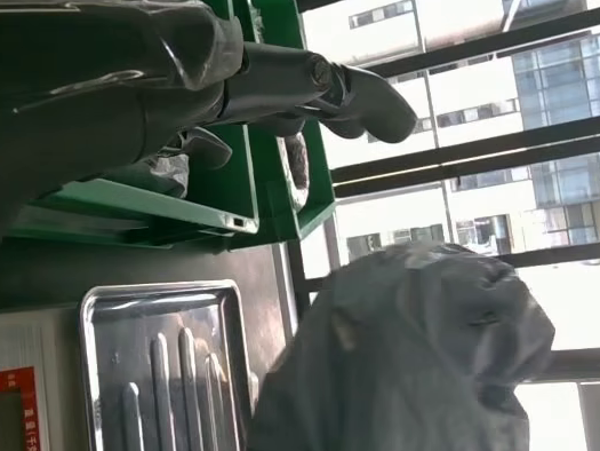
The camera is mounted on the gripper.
i need the depth for the point at (29, 411)
Roughly is fine. Say it as you would aloud. -> twenty-three centimetres
i need the depth for the point at (54, 429)
Roughly is fine. Say it as you would aloud. -> twenty-four centimetres
i need the depth for the point at (45, 435)
Roughly is fine. Say it as you would aloud. -> twenty-four centimetres
i need the depth for the point at (24, 357)
Roughly is fine. Say it as you would aloud. -> twenty-four centimetres
i need the depth for the point at (44, 417)
Roughly is fine. Say it as you would aloud. -> twenty-four centimetres
i need the depth for the point at (15, 403)
Roughly is fine. Say it as you would aloud. -> twenty-three centimetres
